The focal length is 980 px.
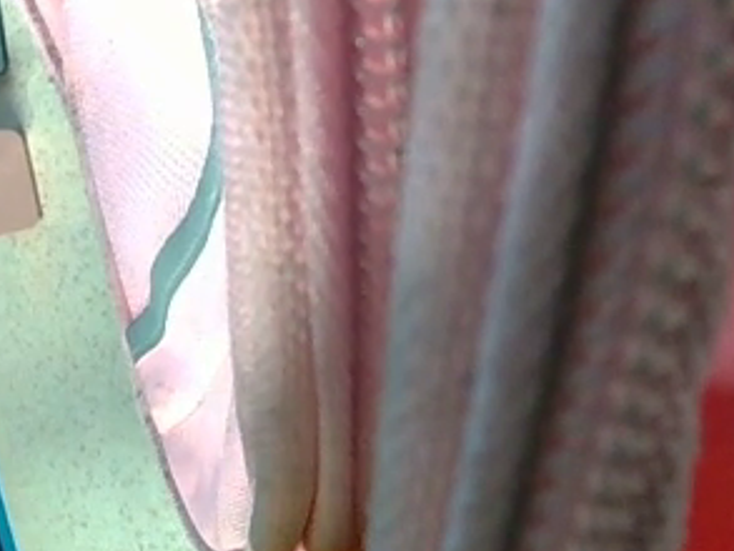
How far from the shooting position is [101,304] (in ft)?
1.586

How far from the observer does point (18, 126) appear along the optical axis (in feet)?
1.684

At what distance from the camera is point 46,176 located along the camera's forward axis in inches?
19.75

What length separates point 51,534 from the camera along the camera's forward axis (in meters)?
0.630

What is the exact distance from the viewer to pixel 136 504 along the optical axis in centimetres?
50.7

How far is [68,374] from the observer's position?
1.771 ft
